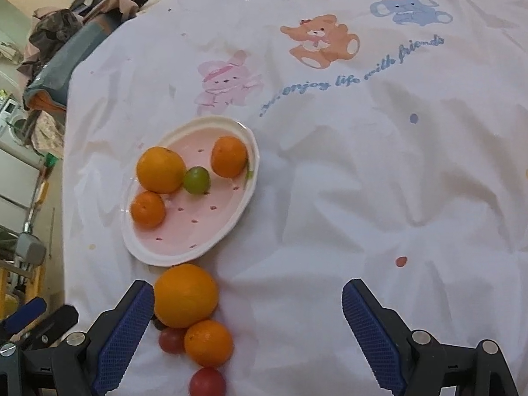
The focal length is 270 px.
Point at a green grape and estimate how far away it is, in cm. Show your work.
Location: (196, 180)
Opposite edges: (196, 166), (196, 195)
Span in the image = 195 - 166 = 29 px
Real span ≈ 3.3 cm
Distance = focal length × real span / span in the image = 270 × 3.3 / 29 = 30.7 cm
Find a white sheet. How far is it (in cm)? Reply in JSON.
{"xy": [411, 190], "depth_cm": 20.1}
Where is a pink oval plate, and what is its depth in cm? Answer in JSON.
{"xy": [172, 258], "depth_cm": 26.3}
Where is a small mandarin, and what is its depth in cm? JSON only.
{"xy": [208, 342], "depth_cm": 20.2}
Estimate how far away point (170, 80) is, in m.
0.436
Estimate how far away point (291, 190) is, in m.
0.253
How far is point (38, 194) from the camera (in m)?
1.938
